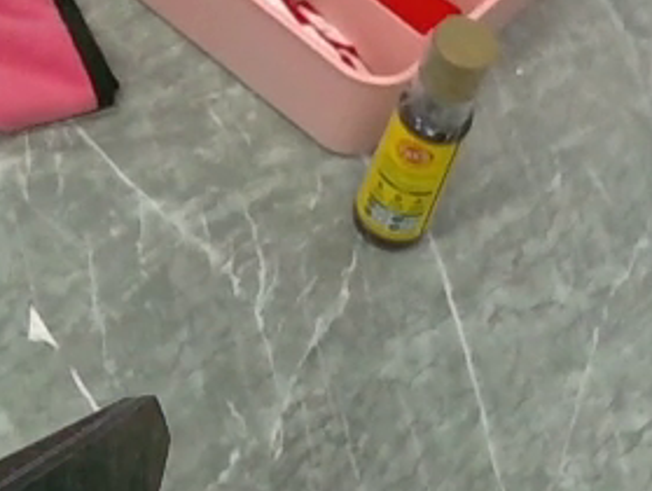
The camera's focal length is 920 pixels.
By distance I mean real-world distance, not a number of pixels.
How far is it from pixel (328,118) over to pixel (255,326)?

About 12.1cm

what's the real distance pixel (3,230) to pixel (220,12)

About 15.9cm

Along the viewing direction, how far away is pixel (220,12)?

About 51.2cm

Range to pixel (641,326)?

About 52.2cm

For this image, determine the depth of pixel (3,230).

About 48.7cm

